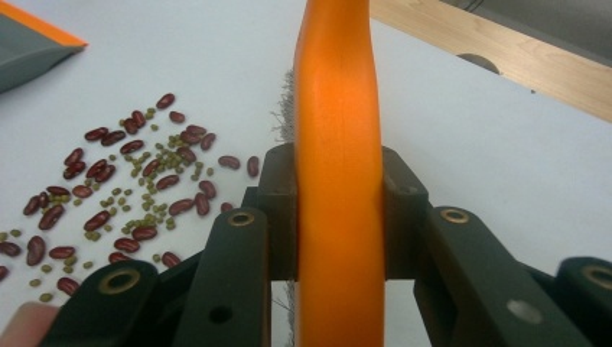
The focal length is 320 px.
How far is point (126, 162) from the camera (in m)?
0.22
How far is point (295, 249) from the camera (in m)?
0.07
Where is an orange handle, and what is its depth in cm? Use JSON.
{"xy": [338, 155], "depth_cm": 7.1}
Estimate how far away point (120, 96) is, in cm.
25.3
